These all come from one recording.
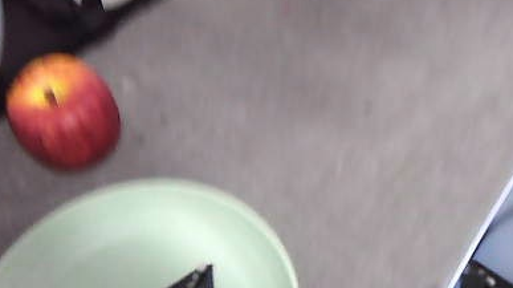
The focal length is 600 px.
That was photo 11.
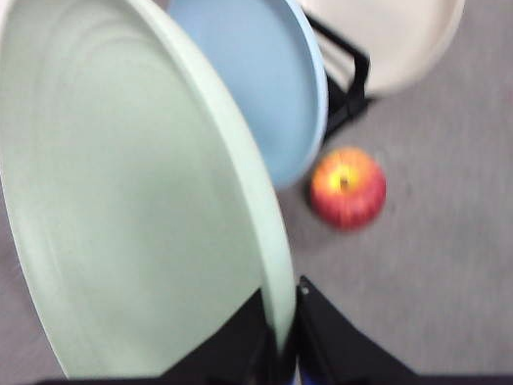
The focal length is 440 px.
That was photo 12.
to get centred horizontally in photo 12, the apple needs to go left.
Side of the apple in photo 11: left.
